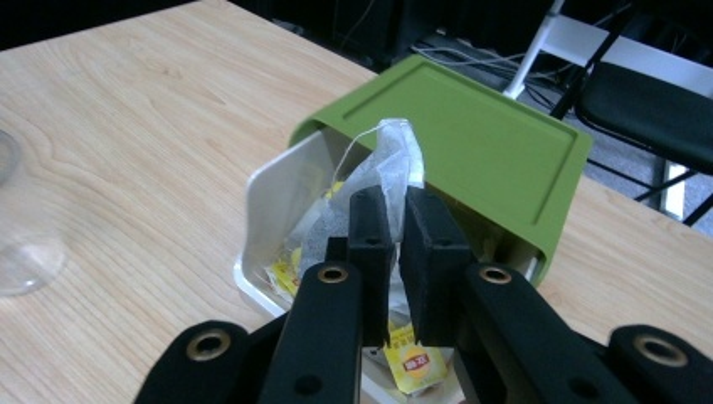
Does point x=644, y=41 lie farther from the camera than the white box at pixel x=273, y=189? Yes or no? Yes
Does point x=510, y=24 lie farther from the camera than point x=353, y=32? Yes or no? Yes
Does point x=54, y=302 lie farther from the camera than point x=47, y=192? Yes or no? No
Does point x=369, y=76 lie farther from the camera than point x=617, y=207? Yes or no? Yes
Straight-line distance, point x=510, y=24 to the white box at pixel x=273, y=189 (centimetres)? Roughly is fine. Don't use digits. Two hundred twelve centimetres
